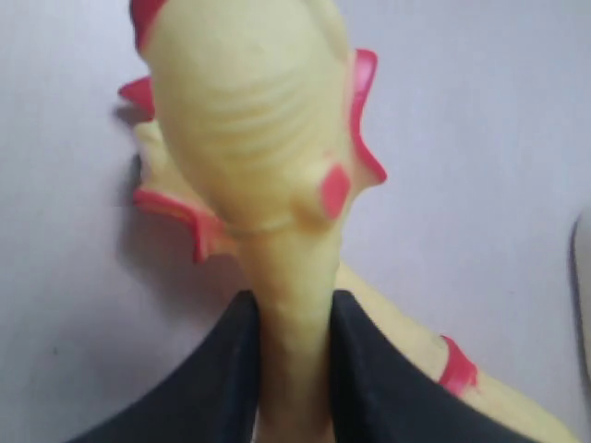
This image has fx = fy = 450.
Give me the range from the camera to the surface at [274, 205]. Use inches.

3.5

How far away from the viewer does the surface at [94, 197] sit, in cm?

17.5

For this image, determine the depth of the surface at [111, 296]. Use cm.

17.1

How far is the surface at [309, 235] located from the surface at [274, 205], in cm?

1.0

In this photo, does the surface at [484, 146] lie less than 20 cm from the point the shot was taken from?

no

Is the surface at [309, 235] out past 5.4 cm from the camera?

yes

